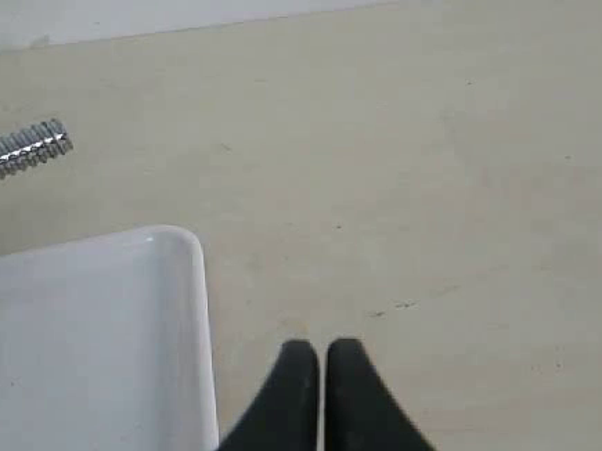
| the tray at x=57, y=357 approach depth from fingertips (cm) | 19.6 |
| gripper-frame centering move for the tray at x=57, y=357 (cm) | 13.4 to the left and 12.1 down |
